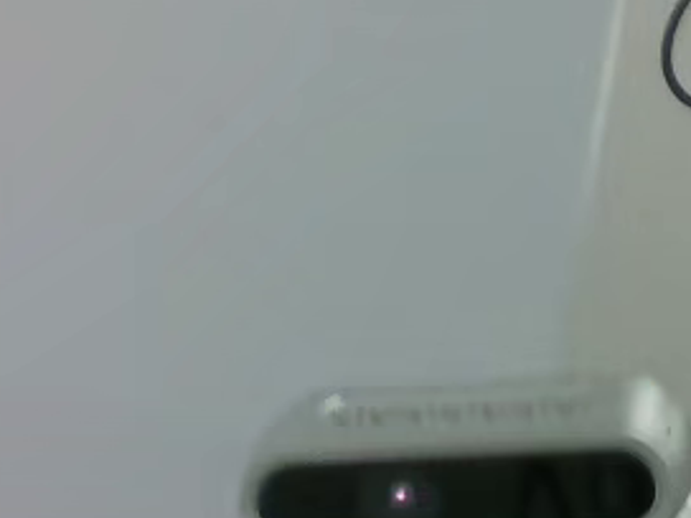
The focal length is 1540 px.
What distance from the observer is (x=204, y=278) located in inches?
29.67

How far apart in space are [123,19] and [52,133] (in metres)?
0.07

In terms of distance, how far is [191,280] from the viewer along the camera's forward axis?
0.75 metres

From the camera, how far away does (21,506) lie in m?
0.74

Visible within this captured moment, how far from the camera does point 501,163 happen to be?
74.6cm

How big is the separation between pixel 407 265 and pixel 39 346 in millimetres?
181

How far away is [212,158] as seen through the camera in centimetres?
76.3

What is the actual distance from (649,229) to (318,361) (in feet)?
2.92

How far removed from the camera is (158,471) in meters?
0.74

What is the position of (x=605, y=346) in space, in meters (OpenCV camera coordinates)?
(0.263, 0.088, 1.548)

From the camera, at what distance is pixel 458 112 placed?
0.75m

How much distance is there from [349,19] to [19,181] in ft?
0.58

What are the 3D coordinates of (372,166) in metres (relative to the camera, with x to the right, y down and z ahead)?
(0.013, -0.045, 0.753)

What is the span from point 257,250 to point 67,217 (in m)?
0.09

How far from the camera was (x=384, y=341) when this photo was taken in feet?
2.42

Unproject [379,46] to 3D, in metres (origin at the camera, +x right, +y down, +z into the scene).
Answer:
(0.017, -0.103, 0.763)

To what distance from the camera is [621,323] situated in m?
1.55

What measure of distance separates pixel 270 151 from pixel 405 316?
0.10m
